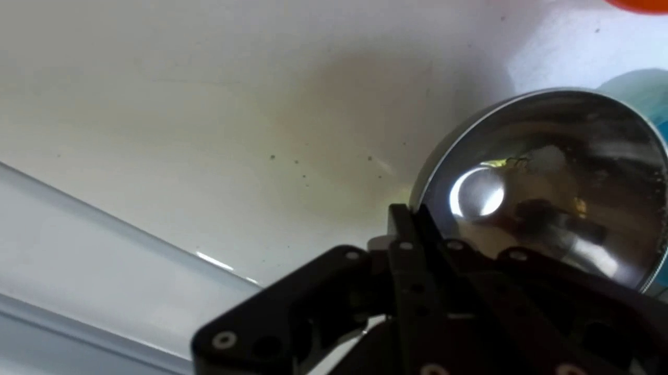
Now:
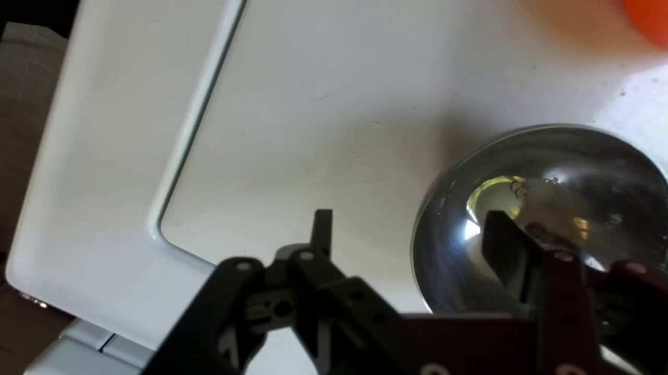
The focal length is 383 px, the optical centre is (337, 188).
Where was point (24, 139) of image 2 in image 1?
out of view
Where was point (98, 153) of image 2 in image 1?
out of view
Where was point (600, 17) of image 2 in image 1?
out of view
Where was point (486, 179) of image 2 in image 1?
moved
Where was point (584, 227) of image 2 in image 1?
moved
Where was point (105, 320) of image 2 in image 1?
out of view
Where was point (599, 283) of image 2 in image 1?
on the gripper
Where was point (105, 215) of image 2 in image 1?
out of view
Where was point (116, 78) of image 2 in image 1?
out of view
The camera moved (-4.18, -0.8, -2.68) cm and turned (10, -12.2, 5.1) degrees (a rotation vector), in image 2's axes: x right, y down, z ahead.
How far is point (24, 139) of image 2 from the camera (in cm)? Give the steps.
Match in image 1: out of view, so can't triangulate
Depth by eye ≈ 103.1 cm
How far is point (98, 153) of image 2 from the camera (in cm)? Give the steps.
Match in image 1: out of view, so can't triangulate
Depth by eye ≈ 24.9 cm
